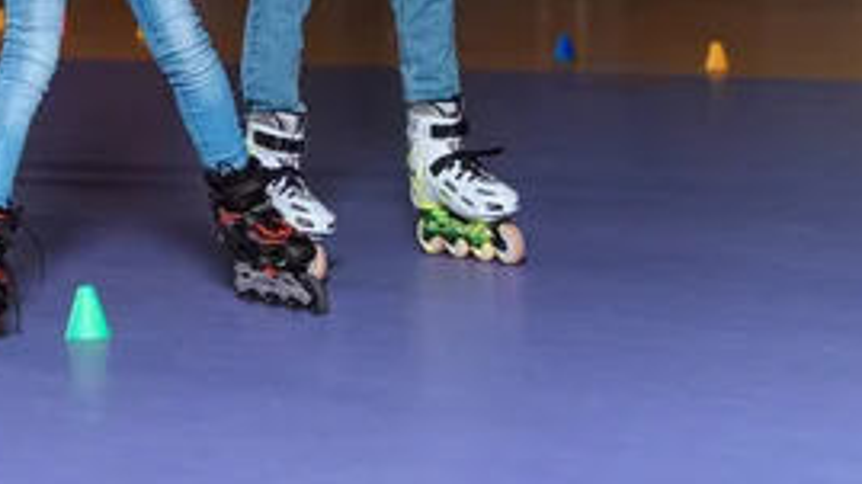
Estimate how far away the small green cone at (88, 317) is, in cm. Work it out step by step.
Opposite edges: (88, 283), (88, 342)
Physical size: about 8.0 cm
Size in pixels = 342 - 283 = 59 px
Focal length: about 3030 px
Depth = focal length * physical size / size in pixels = 3030 * 8.0 / 59 = 410.8 cm
